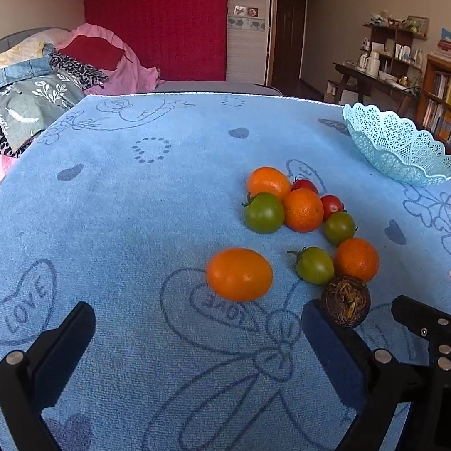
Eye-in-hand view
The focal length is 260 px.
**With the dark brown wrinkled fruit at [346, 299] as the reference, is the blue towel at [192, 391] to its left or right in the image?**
left

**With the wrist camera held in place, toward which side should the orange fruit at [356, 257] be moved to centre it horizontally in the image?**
left

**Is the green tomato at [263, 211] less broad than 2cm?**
no

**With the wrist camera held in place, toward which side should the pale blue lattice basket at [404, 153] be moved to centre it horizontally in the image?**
left

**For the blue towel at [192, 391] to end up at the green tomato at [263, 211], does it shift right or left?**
right

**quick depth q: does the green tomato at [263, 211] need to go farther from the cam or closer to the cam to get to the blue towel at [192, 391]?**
closer

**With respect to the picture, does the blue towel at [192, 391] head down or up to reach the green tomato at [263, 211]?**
up

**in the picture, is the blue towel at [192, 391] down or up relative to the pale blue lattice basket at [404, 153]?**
down

